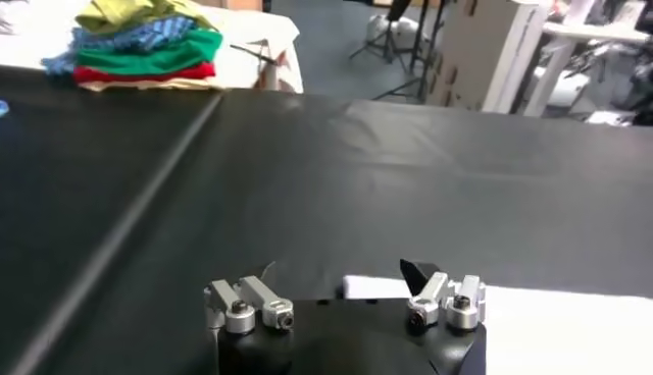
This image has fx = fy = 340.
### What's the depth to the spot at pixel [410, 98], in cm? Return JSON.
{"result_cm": 255.0}

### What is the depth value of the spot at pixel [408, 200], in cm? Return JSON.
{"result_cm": 38.8}

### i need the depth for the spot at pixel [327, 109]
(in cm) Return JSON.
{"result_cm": 54.8}

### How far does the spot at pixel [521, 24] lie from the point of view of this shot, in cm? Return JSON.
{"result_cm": 112.1}

